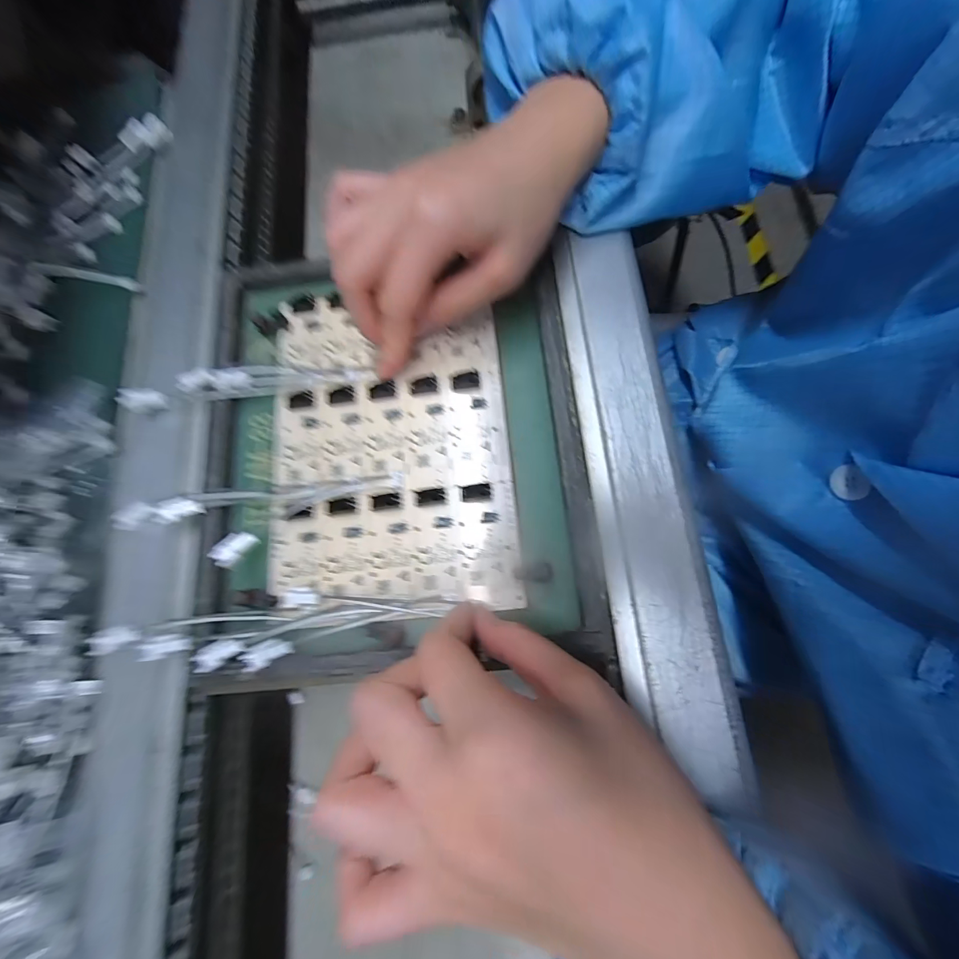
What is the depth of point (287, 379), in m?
0.231
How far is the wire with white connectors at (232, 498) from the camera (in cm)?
21.6
